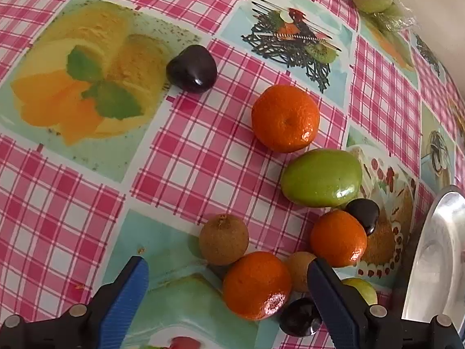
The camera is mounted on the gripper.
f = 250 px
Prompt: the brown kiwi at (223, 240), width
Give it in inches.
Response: The brown kiwi at (223, 240): about 1.0 in.

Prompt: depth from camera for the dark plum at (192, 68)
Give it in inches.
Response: 5.0 in.

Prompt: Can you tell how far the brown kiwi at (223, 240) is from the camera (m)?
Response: 0.119 m.

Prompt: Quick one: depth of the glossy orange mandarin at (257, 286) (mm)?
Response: 114 mm, roughly.

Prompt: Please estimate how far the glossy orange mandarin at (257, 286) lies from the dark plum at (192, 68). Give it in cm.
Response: 12.0 cm or so.

